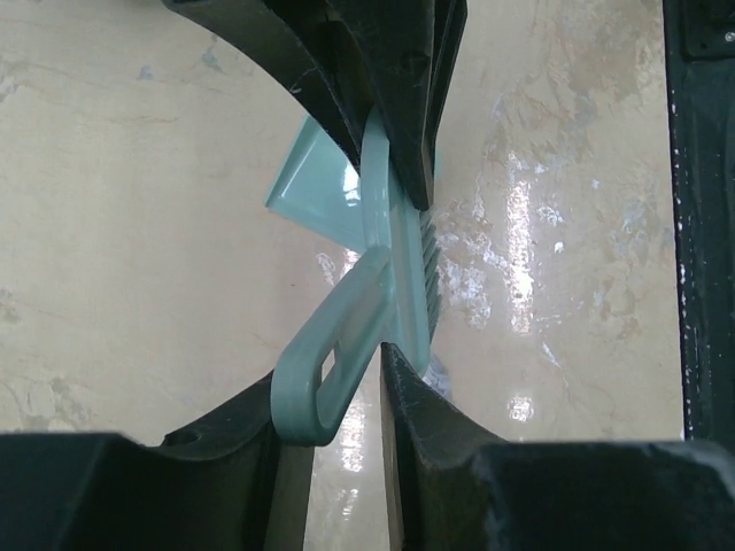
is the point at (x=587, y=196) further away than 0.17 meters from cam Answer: yes
